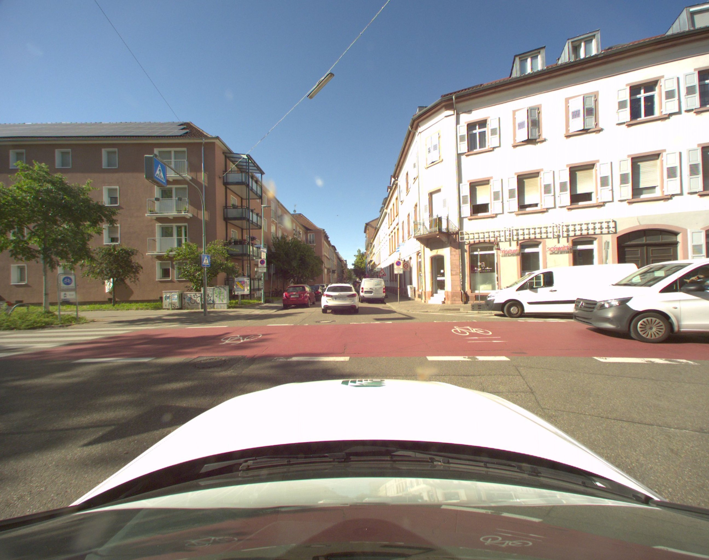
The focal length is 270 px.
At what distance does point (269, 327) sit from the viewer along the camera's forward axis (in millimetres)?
8736

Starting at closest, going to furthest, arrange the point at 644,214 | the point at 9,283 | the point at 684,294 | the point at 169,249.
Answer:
the point at 684,294 < the point at 644,214 < the point at 169,249 < the point at 9,283

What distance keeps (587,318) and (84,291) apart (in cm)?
2909

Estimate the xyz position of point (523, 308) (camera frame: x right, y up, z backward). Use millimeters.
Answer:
(6278, -1137, -10164)

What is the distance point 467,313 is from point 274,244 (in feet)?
73.4

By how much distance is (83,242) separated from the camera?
13176mm

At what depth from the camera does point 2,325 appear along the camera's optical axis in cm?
1040

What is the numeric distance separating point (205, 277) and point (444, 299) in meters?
15.0

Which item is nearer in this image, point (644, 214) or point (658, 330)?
point (658, 330)

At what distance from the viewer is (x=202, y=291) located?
1600 cm

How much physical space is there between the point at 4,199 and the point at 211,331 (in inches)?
422

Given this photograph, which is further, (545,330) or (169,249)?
(169,249)

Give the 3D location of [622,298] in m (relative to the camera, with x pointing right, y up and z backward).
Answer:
(6.16, -0.46, -6.21)

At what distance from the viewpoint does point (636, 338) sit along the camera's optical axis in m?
6.13

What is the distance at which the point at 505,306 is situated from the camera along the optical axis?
33.8 ft

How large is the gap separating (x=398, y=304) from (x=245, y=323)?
9998 millimetres

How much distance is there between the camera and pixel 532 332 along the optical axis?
22.8 ft

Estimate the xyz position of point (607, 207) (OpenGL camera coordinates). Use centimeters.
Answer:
(1234, 350, -1318)

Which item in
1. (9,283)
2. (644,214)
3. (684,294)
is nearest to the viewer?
(684,294)

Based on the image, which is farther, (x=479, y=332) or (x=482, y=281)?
(x=482, y=281)

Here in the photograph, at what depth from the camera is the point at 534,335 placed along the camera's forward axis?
664cm

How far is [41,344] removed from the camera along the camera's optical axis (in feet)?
23.0

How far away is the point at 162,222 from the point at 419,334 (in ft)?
69.5
